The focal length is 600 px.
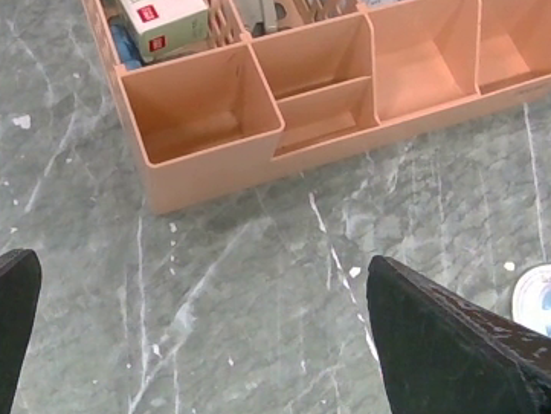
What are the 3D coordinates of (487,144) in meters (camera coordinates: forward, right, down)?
(0.471, 0.159, -0.048)

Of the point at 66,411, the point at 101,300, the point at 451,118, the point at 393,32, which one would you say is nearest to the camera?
the point at 66,411

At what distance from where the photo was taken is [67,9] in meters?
0.451

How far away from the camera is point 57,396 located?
361 millimetres

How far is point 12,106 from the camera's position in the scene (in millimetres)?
417

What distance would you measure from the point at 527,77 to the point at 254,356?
309mm

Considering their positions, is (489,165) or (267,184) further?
(489,165)

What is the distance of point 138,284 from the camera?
0.392m

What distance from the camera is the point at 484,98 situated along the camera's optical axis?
0.436 m

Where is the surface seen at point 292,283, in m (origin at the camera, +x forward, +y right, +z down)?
(0.410, 0.010, 0.052)

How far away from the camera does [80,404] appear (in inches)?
14.25

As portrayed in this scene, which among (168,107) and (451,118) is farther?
(451,118)

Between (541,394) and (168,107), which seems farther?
(168,107)

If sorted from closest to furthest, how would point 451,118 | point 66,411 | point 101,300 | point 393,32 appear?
1. point 66,411
2. point 101,300
3. point 393,32
4. point 451,118

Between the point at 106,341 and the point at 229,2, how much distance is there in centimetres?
23.1

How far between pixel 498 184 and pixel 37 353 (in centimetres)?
34.7

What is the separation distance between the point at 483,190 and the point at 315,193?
126mm

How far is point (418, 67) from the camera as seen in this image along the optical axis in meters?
0.455

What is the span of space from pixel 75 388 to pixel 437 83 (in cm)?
33.1

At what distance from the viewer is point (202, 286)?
1.309 ft

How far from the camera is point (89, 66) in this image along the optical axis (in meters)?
0.438

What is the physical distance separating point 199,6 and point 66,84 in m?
0.114

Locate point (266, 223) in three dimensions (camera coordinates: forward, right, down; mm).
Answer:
(421, -7, 12)
